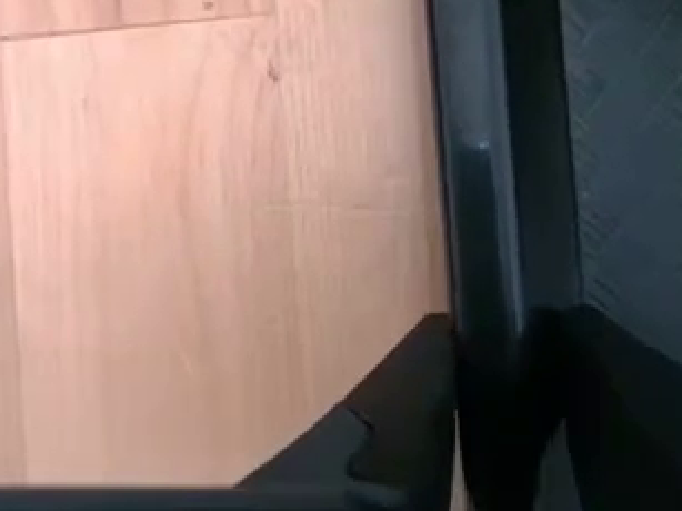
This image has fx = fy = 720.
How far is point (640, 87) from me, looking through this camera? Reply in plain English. In this image, the depth of point (640, 87) is roughly 101 mm.
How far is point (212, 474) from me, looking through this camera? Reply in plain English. In this image, the depth of point (212, 474) is roughly 115 mm.
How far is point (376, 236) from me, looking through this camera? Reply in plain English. In this image, the depth of point (376, 236) is roughly 109 mm.
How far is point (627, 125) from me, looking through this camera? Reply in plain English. In this image, the depth of point (627, 125) is roughly 101 mm.
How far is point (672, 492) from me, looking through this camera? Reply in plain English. In this image, the depth of point (672, 492) is roughly 61 mm.
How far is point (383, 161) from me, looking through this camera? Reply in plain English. In this image, the depth of point (383, 161) is roughly 108 mm.
